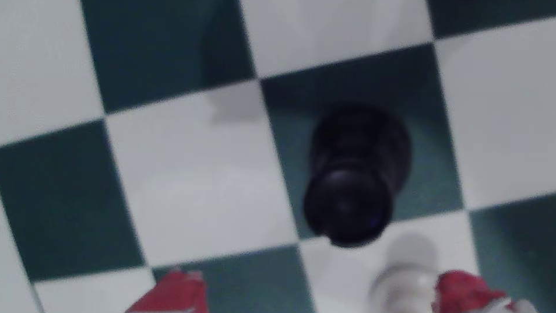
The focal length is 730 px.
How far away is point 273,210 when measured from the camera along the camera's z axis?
0.509 feet

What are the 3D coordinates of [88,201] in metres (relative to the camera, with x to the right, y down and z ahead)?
(-0.045, 0.011, 0.163)

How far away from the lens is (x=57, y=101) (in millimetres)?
159

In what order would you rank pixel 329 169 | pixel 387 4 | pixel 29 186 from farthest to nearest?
pixel 29 186 → pixel 387 4 → pixel 329 169

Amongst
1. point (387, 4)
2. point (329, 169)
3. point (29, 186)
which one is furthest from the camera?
point (29, 186)

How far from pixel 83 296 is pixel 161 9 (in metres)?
0.07

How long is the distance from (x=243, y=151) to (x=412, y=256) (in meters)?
0.04

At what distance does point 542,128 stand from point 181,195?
3.10 inches

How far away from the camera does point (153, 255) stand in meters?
0.16

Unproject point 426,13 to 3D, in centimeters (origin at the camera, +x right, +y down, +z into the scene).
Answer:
(2.9, -2.9, 13.9)

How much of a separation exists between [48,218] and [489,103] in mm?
106

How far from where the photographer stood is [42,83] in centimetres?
15.8

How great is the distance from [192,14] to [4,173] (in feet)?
0.21

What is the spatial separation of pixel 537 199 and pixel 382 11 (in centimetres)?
5.1

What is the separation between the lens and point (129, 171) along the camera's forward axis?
15.9cm

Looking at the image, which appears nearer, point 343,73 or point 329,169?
point 329,169

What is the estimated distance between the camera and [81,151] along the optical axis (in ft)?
0.53

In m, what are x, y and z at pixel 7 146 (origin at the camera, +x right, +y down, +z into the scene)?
(-0.067, -0.002, 0.164)

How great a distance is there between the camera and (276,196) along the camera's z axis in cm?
15.4

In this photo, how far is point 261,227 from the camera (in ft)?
0.51

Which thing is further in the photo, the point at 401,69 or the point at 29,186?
the point at 29,186

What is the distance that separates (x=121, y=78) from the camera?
0.15 metres

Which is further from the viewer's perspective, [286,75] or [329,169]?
[286,75]
